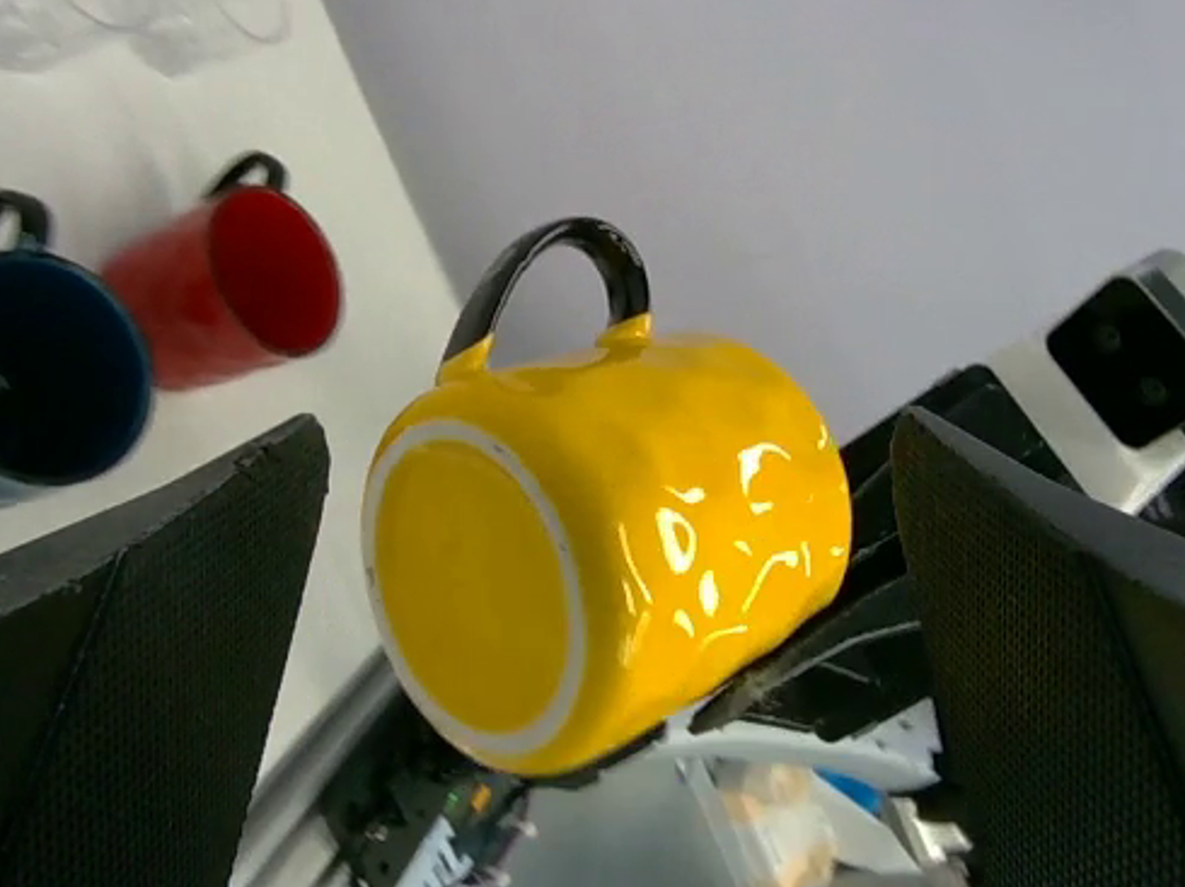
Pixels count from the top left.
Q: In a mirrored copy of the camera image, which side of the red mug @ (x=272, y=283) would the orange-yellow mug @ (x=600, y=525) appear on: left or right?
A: left
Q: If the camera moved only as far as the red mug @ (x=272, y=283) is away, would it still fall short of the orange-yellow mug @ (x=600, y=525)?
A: no
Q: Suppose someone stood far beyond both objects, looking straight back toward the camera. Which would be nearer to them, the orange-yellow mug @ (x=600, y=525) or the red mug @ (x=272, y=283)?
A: the red mug
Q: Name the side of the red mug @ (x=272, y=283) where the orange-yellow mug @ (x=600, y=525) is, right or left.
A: right
